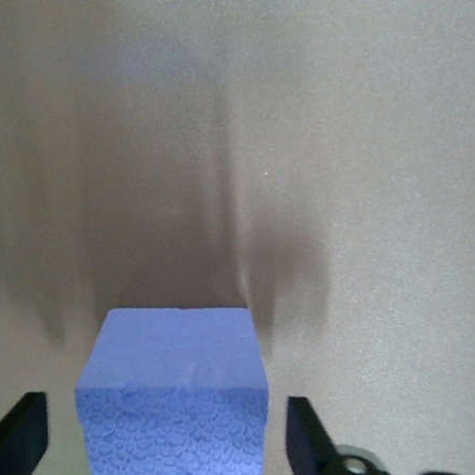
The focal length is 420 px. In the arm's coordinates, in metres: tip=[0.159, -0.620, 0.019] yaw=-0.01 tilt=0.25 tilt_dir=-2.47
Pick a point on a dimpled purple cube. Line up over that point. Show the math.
Dimpled purple cube: pixel (172, 428)
Where the gripper would land: (167, 417)
Gap right in the picture: about 0.013 m
Gap up in the picture: about 0.024 m, ignoring height (the point only appears below the landing spot because of the viewpoint)
Picture right, in the arm's axes = (cos(yaw), sin(yaw)) = (cos(-0.01), sin(-0.01)) = (1.000, -0.010)
Picture up, in the arm's axes = (-sin(yaw), cos(yaw)) = (0.010, 1.000)
Move = gap right * picture right + gap up * picture up = 0.013 * (1.000, -0.010) + 0.024 * (0.010, 1.000) = (0.013, 0.024) m
Target = tip + move = (0.159, -0.620) + (0.013, 0.024) = (0.172, -0.596) m
Distance to move = sqrt(0.013^2 + 0.024^2) = 0.027 m
Lined up already (within 0.02 m)? 0.027 >= 0.02, so no
